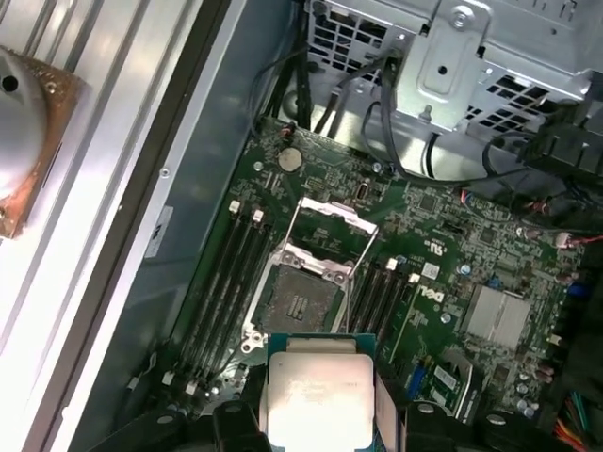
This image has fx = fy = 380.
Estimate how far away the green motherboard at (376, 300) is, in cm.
32.3
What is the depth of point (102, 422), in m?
0.233
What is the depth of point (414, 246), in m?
0.318
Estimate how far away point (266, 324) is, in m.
0.312
